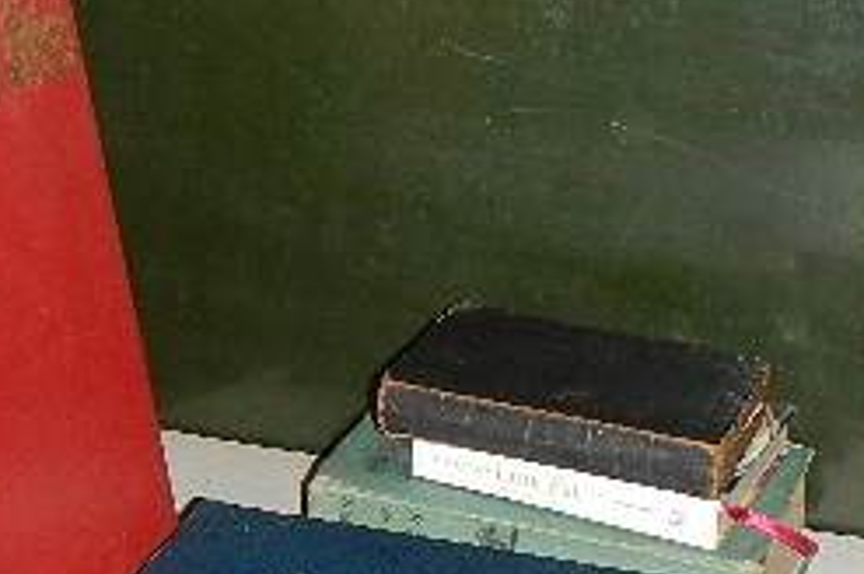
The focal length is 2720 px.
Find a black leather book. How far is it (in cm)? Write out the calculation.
Location: (578, 400)
Edges: (383, 372), (771, 425)
Apparent size = sqrt((771 - 383)**2 + (425 - 372)**2) = 392 px
True size ~ 14.1 cm
Depth = focal length * true size / apparent size = 2720 * 14.1 / 392 = 97.8 cm
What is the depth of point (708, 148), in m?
1.048
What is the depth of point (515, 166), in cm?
107.4
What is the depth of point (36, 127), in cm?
90.0
